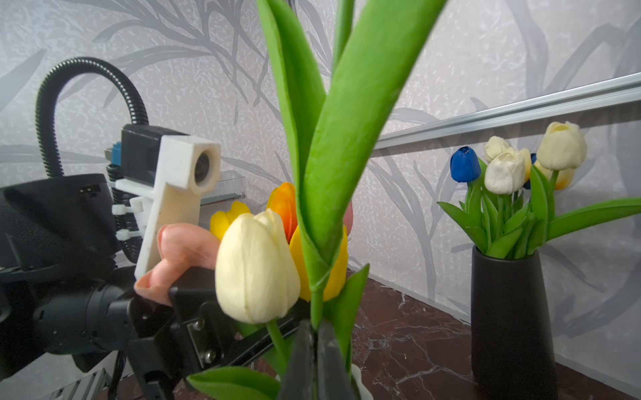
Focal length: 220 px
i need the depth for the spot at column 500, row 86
about 38.1 cm
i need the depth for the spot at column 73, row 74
about 16.3 cm
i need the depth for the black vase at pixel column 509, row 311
about 29.4 cm
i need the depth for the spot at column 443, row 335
about 46.0 cm
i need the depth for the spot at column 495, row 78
about 38.3 cm
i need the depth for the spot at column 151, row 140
about 12.5 cm
